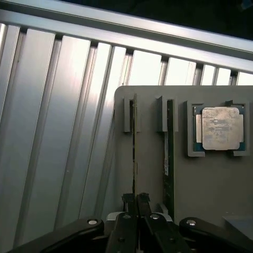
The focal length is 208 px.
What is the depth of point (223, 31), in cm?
105.7
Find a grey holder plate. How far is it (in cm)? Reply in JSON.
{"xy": [204, 185], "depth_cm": 22.0}
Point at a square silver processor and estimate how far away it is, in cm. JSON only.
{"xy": [222, 127], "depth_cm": 20.8}
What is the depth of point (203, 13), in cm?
105.3
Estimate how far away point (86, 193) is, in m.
0.22
